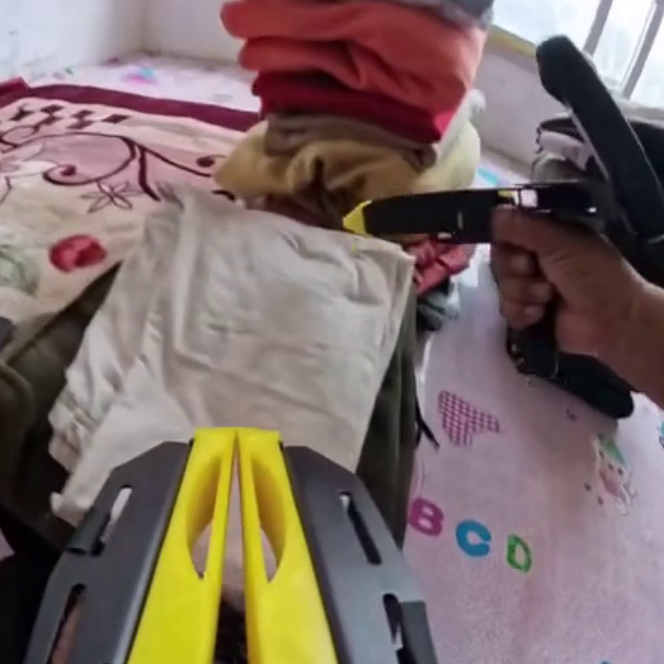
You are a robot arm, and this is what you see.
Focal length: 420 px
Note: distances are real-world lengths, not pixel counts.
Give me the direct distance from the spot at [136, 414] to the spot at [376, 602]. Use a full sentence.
The vector from the spot at [136, 414] to the spot at [376, 602] has a length of 14.9 cm.

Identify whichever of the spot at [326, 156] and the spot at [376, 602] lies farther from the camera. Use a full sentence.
Measured from the camera, the farther of the spot at [326, 156] and the spot at [376, 602] is the spot at [326, 156].

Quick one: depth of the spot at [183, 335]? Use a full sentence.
In camera coordinates, the spot at [183, 335] has a depth of 21.6 cm.

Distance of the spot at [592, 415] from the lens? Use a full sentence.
From the viewpoint of this photo, the spot at [592, 415] is 50.6 cm away.

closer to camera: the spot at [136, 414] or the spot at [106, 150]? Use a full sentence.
Comparing how far the spot at [136, 414] and the spot at [106, 150] are from the camera, the nearer is the spot at [136, 414].

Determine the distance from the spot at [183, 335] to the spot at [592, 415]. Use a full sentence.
The vector from the spot at [183, 335] to the spot at [592, 415] has a length of 52.1 cm.

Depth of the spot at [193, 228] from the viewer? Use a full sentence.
The distance between the lens and the spot at [193, 228] is 26.8 cm.

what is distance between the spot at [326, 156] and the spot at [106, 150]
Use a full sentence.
The distance separating the spot at [326, 156] and the spot at [106, 150] is roughly 41.6 cm.

